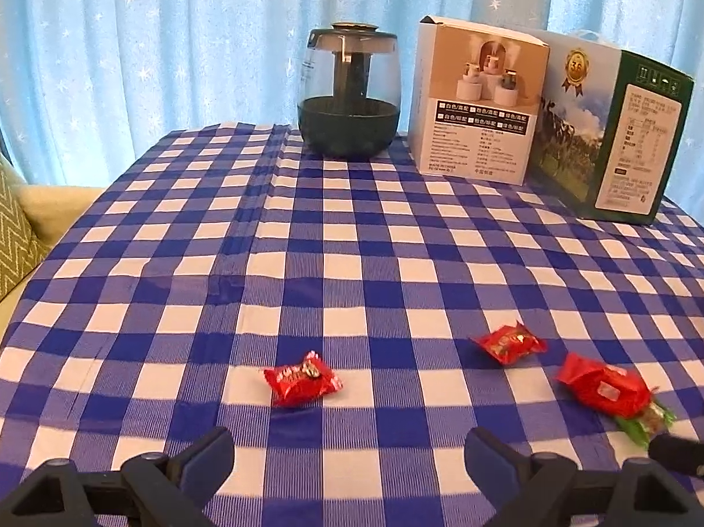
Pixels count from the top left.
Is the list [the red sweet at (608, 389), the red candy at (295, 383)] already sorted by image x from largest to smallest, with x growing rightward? Yes
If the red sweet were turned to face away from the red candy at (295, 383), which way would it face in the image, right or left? Right
